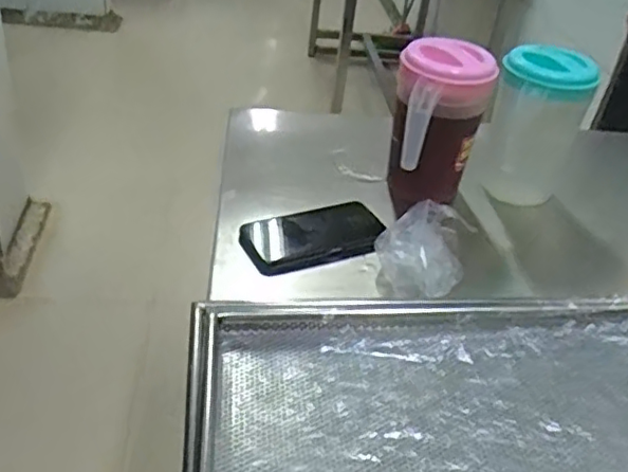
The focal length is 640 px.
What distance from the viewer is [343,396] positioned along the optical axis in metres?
0.54

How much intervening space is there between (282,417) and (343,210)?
0.32m

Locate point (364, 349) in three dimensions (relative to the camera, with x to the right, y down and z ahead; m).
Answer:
(0.046, 0.104, 0.583)

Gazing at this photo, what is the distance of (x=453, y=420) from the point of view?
52.5 centimetres

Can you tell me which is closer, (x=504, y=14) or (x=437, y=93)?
(x=437, y=93)

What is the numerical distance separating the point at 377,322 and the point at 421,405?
0.10 metres

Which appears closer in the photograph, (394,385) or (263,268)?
(394,385)

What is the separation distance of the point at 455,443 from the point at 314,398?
0.12 metres

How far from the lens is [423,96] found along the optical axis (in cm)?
72.7

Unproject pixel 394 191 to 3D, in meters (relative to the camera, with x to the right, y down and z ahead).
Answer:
(0.107, -0.060, 0.849)

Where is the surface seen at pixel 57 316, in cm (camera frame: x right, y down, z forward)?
(-73.0, 23.0, 181.9)

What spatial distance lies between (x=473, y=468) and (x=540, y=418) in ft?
0.27

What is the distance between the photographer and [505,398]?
547 millimetres

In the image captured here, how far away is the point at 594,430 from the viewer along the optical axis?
527 millimetres

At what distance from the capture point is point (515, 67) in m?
0.79

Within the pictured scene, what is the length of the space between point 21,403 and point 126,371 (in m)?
0.29

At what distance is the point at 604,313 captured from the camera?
0.63m

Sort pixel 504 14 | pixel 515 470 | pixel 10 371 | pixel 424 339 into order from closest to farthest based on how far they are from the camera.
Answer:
pixel 515 470 < pixel 424 339 < pixel 10 371 < pixel 504 14

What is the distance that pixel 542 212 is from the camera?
876mm

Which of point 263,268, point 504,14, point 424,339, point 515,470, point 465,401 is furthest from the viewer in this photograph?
point 504,14

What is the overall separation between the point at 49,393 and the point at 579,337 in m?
1.58

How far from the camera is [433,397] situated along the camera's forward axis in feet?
1.78
